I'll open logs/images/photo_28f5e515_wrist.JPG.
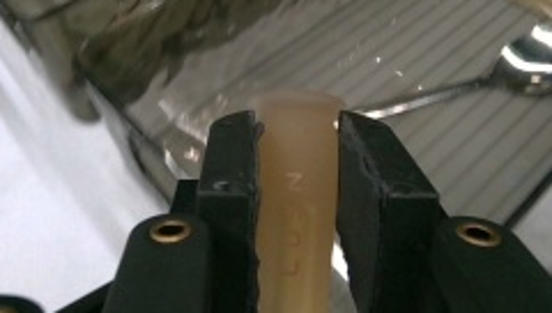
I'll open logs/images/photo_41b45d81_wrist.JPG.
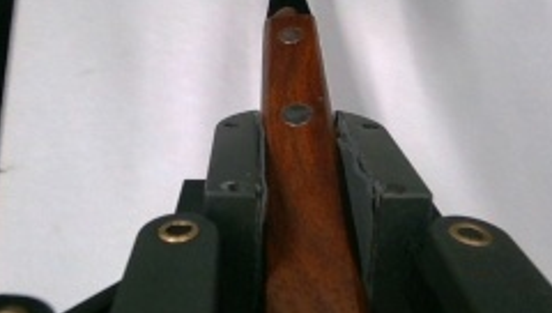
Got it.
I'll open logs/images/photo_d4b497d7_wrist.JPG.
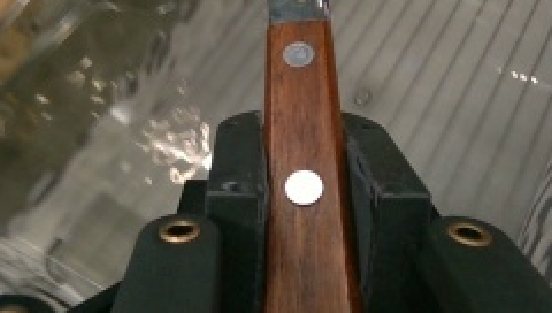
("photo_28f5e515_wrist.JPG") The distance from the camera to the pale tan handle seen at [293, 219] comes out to nine centimetres.
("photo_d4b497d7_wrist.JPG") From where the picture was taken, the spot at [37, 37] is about seventeen centimetres away.
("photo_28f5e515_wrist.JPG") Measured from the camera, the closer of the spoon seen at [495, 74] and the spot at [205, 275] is the spot at [205, 275].
